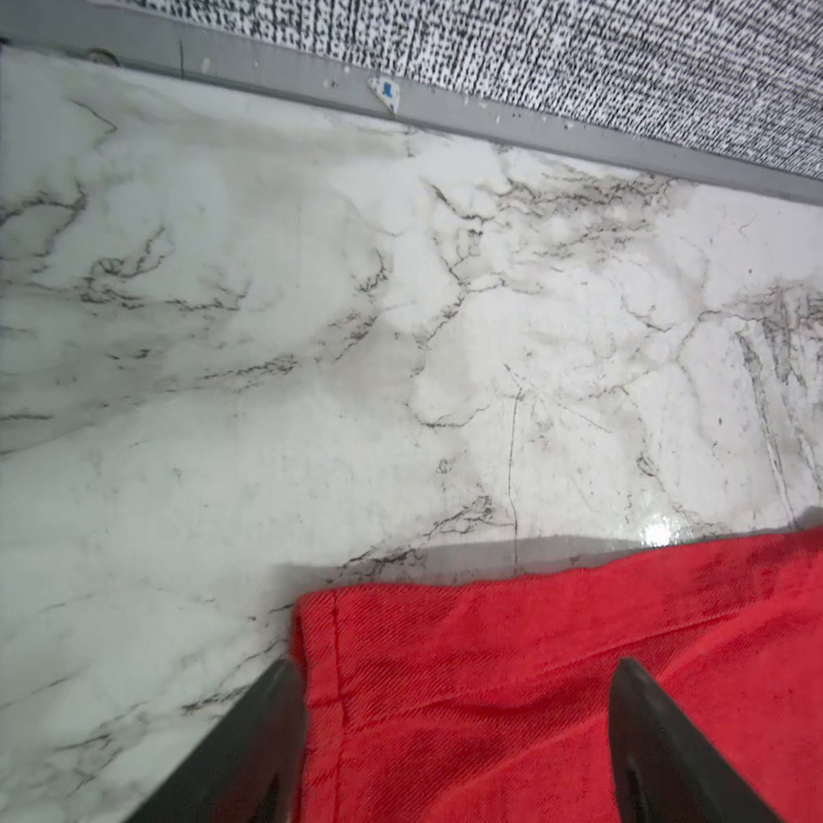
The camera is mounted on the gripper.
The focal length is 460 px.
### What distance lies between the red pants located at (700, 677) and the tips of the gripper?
roughly 18.9cm

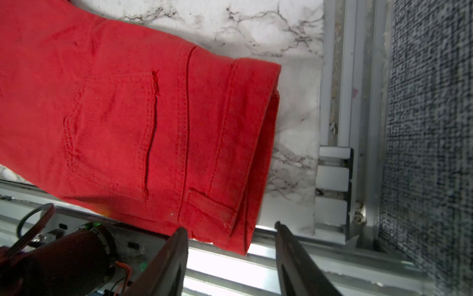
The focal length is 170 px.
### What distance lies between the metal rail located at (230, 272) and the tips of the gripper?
roughly 10.3cm

